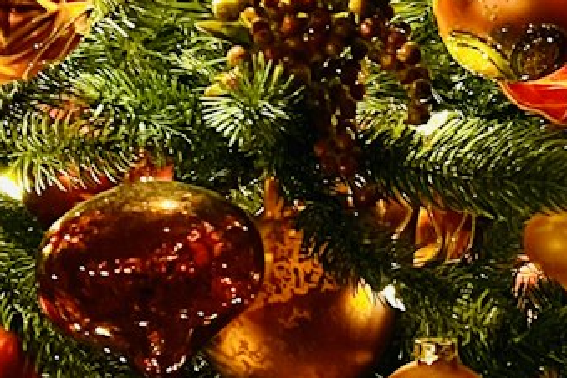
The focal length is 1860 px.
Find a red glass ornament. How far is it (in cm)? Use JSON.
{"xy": [149, 271], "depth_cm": 76.1}
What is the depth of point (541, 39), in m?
0.86
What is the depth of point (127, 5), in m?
0.86
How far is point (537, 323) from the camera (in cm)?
97.5
